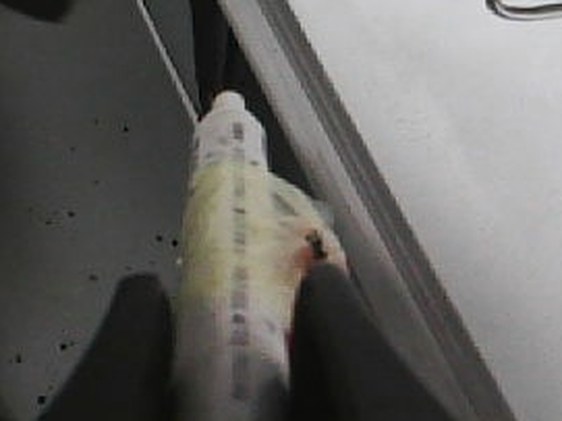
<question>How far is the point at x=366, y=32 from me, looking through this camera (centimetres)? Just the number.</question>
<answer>26.0</answer>
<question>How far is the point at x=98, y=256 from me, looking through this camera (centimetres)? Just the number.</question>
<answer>120.3</answer>
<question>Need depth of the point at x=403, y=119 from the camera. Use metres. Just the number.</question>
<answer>0.255</answer>
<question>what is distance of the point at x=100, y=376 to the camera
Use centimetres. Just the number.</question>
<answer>9.1</answer>
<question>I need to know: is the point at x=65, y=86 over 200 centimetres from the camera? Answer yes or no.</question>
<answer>No.</answer>
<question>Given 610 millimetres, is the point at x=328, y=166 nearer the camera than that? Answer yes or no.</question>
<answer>Yes.</answer>
